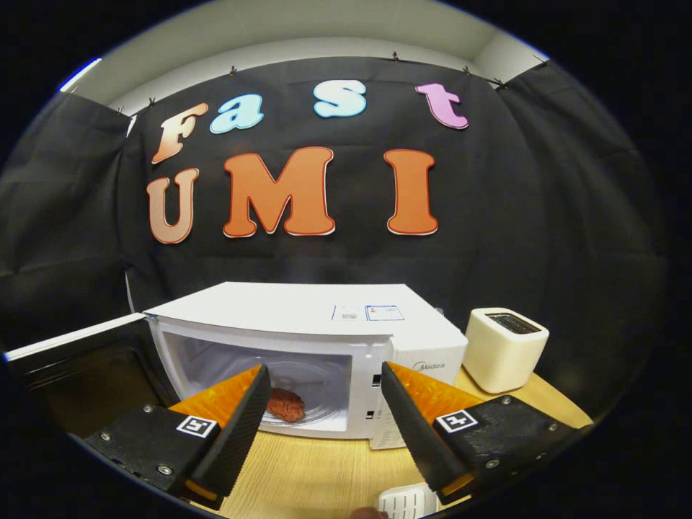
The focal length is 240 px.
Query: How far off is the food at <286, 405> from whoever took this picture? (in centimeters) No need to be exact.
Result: The camera is 30 cm from the food at <286, 405>.
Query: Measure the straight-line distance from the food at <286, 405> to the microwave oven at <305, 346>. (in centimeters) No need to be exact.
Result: Approximately 18 cm.
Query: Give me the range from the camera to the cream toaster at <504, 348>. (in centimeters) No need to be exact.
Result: Maybe 33 cm.
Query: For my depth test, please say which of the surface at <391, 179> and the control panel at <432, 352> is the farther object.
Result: The surface at <391, 179> is more distant.
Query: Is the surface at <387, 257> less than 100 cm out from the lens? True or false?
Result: true
